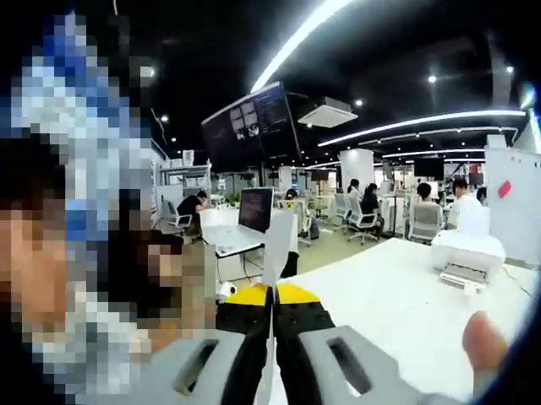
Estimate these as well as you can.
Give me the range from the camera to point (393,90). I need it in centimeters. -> 208
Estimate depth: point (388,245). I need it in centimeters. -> 91
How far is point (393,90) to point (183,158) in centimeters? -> 505
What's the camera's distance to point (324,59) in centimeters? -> 173
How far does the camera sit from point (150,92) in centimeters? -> 195
